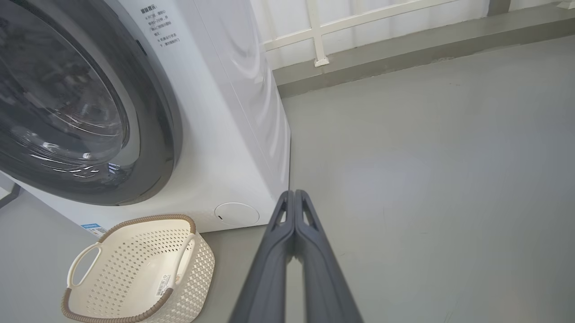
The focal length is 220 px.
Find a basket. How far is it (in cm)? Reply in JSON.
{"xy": [144, 283], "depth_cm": 56.0}
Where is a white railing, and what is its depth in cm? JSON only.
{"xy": [370, 16], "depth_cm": 96.0}
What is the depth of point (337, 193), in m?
0.596
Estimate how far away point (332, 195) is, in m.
0.596
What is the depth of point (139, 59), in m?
0.260
